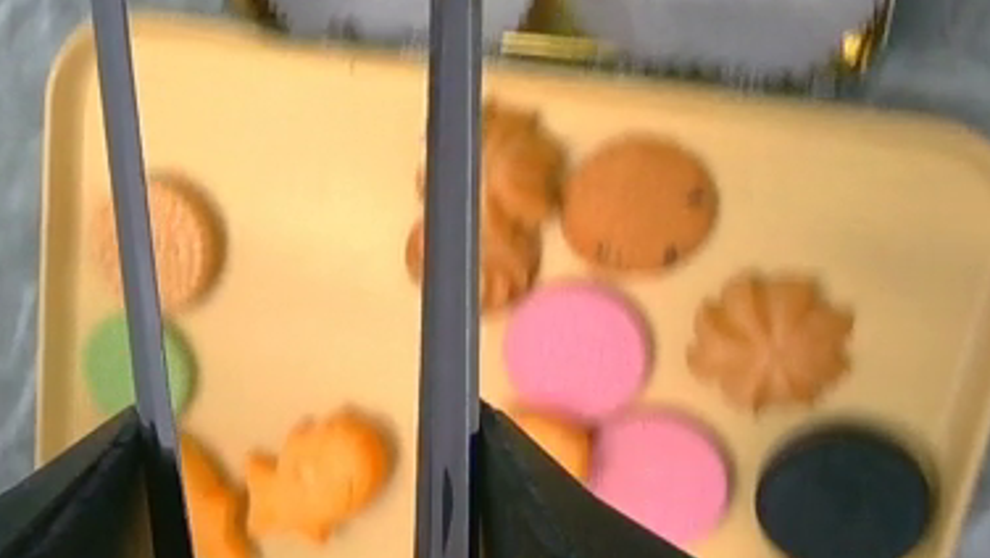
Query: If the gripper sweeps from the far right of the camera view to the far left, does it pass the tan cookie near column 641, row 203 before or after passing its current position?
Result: before
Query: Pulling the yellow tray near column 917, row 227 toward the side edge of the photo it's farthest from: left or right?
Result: left
